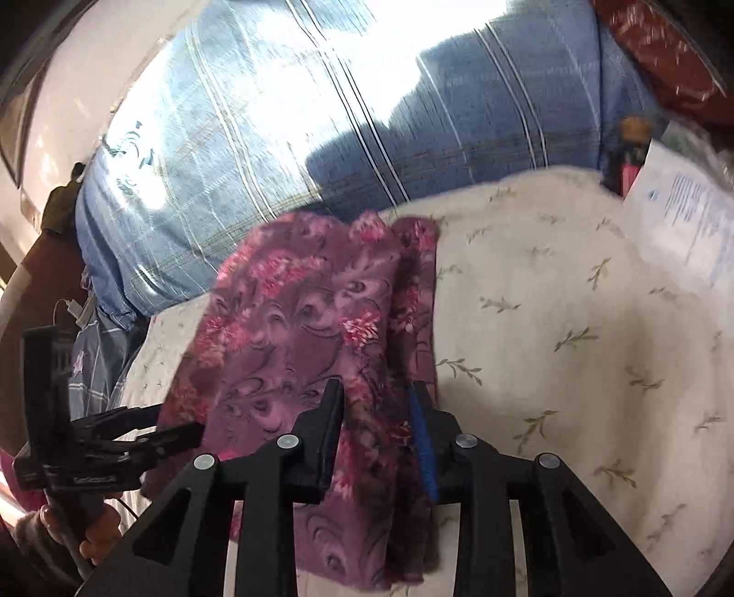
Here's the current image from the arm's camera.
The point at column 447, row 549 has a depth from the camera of 8.8 cm.
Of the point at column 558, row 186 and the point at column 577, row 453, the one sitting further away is the point at column 558, row 186.
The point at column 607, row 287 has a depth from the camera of 12.3 cm.
